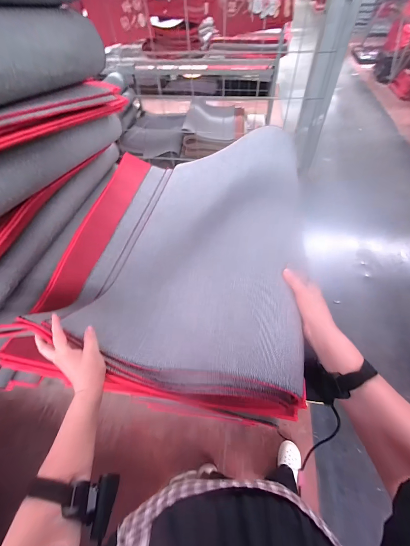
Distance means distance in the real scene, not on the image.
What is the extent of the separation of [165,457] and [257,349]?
122.3 centimetres

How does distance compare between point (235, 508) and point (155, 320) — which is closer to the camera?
point (235, 508)

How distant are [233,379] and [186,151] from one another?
2748 mm

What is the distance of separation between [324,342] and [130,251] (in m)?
0.545

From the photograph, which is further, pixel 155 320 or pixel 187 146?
pixel 187 146

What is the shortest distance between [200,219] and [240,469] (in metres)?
1.243

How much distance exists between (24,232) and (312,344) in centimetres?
69.0

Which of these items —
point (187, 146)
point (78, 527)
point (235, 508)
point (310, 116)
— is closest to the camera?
point (235, 508)

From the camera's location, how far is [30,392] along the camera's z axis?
136.4 cm

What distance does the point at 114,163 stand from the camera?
3.022ft

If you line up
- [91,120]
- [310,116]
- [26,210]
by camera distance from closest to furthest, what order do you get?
[26,210] < [91,120] < [310,116]

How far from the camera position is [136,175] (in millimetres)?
894

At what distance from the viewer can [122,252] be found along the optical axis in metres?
0.682

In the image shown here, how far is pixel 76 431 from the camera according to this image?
361 mm

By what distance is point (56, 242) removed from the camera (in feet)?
2.234

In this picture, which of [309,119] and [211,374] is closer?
[211,374]

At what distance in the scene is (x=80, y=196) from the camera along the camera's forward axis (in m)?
0.740

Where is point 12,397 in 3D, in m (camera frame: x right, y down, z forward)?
(-1.121, 0.728, 1.334)

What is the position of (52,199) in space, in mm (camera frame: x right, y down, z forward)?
(-405, -196, 625)

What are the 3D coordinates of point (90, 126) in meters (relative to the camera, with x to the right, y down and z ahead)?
(-0.309, -0.398, 0.640)

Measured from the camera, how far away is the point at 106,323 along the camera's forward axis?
0.497m

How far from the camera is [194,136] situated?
100.95 inches

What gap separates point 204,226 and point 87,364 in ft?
1.292
